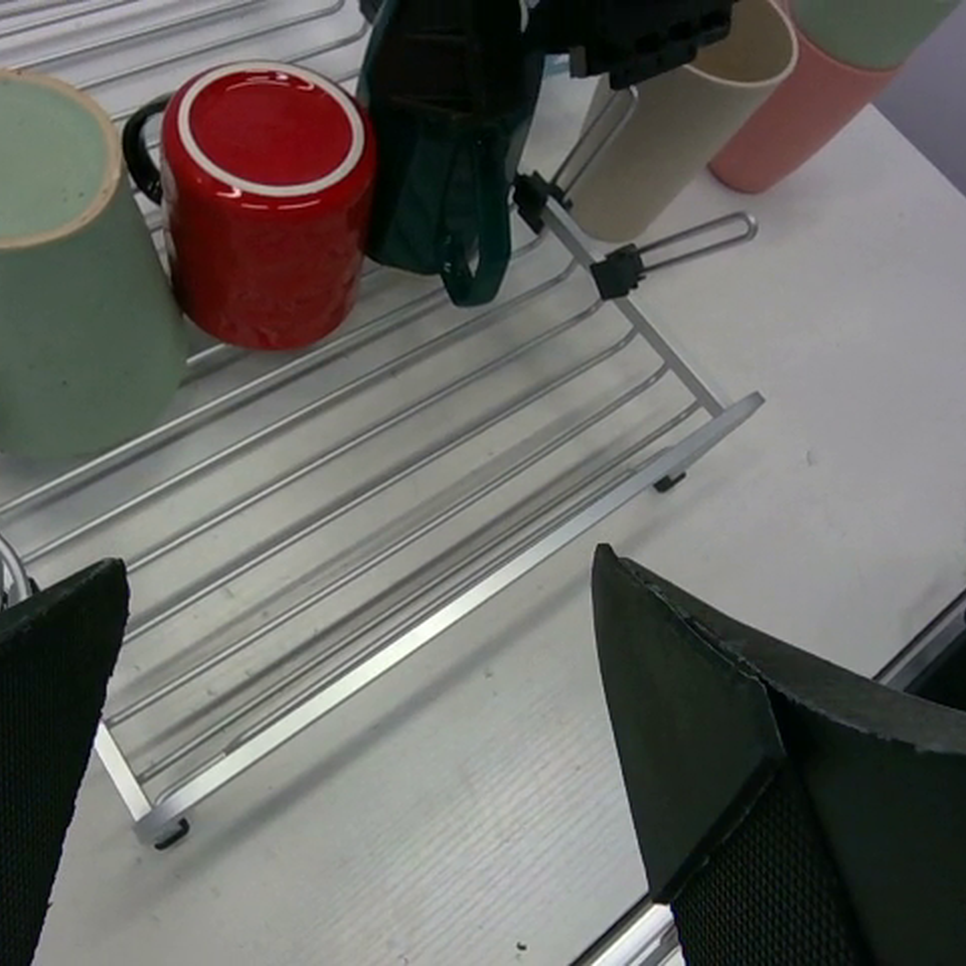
<question>If someone pokes the right side of the red cup at 264,180 from the camera's perspective, does it slide farther or closer with respect to the mint green cup at 47,316?</question>
<answer>Closer.</answer>
<question>To set a sponge in the same half of the image as the pink cup at 824,95, should the robot put it in the right or left half?</question>
<answer>Right.</answer>
<question>If the photo is rotated 90 degrees clockwise, which ends up farther right: the beige cup at 695,105 or the mint green cup at 47,316?</question>
<answer>The beige cup.</answer>
<question>If the column index for the red cup at 264,180 were accidentally copied from the beige cup at 695,105, would it be too large or too small, with columns numbered left to right?</question>
<answer>Too large.</answer>
<question>If a flash went off at the camera, which object would its light reach last, the mint green cup at 47,316 or the beige cup at 695,105?</question>
<answer>The beige cup.</answer>
<question>If the photo were rotated 180 degrees, would the mint green cup at 47,316 be to the left or right of the beige cup at 695,105?</question>
<answer>Right.</answer>
